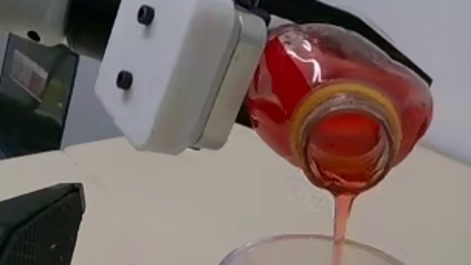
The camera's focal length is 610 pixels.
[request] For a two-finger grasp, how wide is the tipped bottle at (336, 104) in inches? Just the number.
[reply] 2.0
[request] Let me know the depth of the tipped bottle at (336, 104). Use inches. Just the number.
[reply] 6.6
